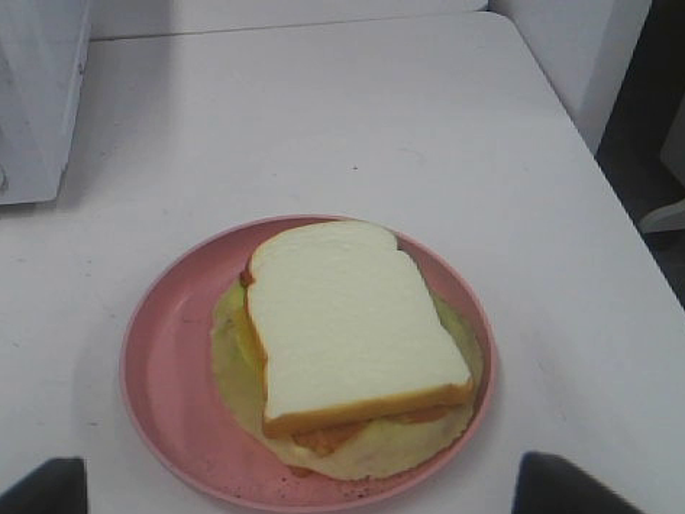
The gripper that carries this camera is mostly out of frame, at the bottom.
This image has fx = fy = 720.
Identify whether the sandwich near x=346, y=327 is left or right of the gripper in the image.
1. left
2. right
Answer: 2
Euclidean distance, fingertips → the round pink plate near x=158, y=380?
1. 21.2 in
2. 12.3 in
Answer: 2
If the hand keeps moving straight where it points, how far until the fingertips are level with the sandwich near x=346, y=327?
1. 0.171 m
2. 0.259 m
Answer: 2
